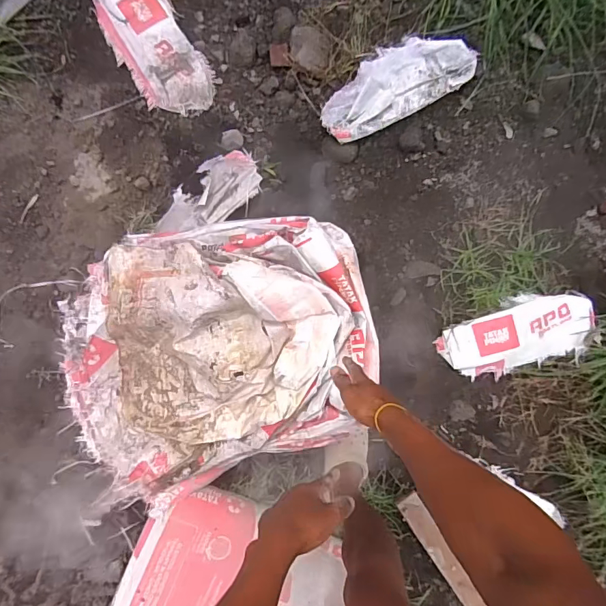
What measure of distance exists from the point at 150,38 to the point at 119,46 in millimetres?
77

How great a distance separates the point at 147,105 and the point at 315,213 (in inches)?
19.18

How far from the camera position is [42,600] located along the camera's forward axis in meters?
1.102

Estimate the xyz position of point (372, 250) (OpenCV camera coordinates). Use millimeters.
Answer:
(177, -135, 1104)

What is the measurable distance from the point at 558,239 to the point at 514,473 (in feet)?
2.026

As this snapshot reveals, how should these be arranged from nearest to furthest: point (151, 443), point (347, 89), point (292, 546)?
point (292, 546) → point (151, 443) → point (347, 89)

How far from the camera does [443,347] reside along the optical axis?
1.128m

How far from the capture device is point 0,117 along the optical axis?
104.7 centimetres

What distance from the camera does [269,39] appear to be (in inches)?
41.96

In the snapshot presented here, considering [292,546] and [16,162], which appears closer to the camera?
[292,546]

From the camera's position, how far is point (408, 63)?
3.504 feet

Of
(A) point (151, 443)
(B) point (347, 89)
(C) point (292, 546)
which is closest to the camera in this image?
(C) point (292, 546)

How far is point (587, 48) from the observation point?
1.020 metres

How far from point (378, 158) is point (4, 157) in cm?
92.0

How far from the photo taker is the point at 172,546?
98.7cm

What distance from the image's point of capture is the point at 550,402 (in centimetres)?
112.5

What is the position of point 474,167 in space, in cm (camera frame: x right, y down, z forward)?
(44.0, -34.7, 111.1)

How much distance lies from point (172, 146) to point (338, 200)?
43.1 centimetres

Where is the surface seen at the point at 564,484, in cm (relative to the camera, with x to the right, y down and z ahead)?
(64.6, 44.7, 106.8)

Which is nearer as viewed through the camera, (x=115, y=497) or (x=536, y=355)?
(x=115, y=497)

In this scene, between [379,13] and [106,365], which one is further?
[379,13]

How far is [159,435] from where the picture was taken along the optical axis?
93.5cm

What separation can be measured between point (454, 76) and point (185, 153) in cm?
69.3
